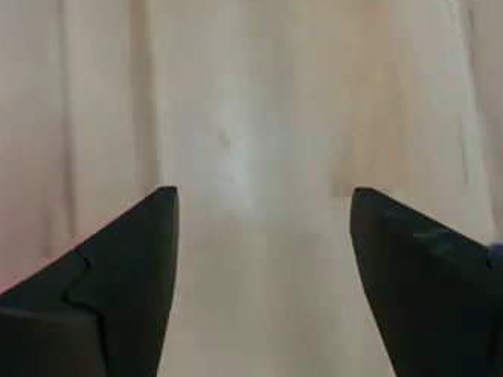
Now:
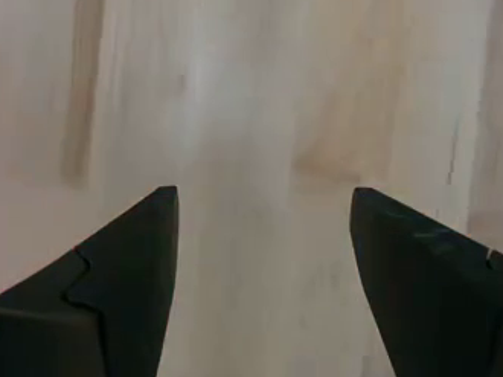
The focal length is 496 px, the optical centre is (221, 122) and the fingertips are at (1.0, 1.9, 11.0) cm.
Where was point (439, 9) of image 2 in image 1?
[421, 37]
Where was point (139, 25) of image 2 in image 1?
[184, 100]
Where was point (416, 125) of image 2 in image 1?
[425, 136]
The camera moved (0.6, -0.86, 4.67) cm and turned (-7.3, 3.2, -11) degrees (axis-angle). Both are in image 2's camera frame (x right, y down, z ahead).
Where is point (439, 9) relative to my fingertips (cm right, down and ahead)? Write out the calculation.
Same point in image 1: (421, 37)
Lens distortion: small
Without the rotation = (421, 37) rotated by (7.3, -3.2, 11) degrees = (413, 11)
Parallax in x = 413 - 439 = -26 px
Pixels from centre = 413 - 221 = 192 px
Depth = (focal length * move right - pixels from centre * move ahead) / parallax = (496 * 0.6 - 192 * 4.67) / (-26) = (297.6 - 896.64) / (-26) = -599.04 / (-26) = 23.0 cm
Right of the camera = (x - centre x) * depth / focal length = (439 - 221) * 23.0 / 496 = 10.1 cm
Down from the camera = (y - centre y) * depth / focal length = (9 - 122) * 23.0 / 496 = -5.2 cm
From the fingertips = (right, down, depth) - fingertips = (10.1, -5.2, 23.0) - (1.0, 1.9, 11.0) = (9.1, -7.1, 12.0) cm
Is that point where the fingertips would close? no
